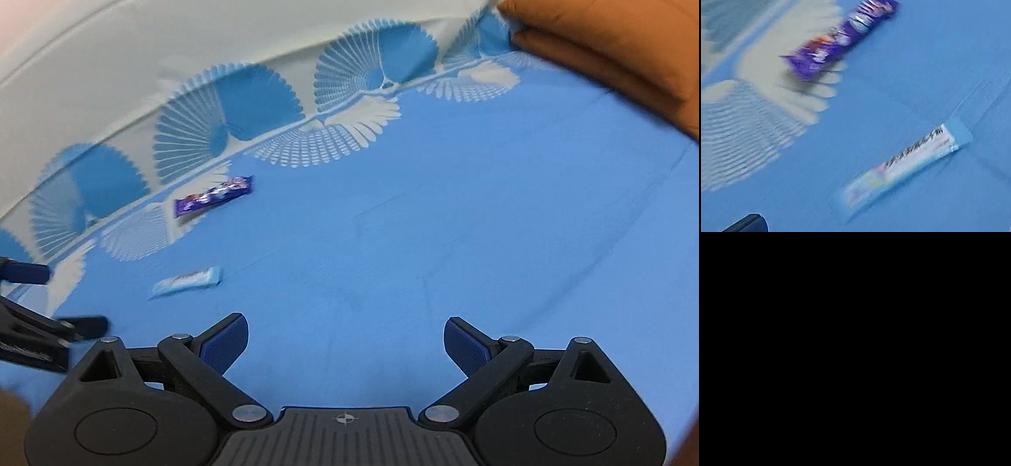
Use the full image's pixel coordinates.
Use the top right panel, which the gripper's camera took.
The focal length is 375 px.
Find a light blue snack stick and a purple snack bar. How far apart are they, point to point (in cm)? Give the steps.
Light blue snack stick: at (907, 164), depth ≈ 24.7 cm
Purple snack bar: at (843, 37), depth ≈ 31.6 cm
Offset in the image plane ≈ 11.5 cm
Depth offset = 31.6 - 24.7 = 6.9 cm
Distance = sqrt(offset in the image plane^2 + depth offset^2) = sqrt(11.5^2 + 6.9^2) = 13.4 cm
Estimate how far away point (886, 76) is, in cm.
29.2
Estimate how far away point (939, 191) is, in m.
0.232
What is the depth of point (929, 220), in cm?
22.4
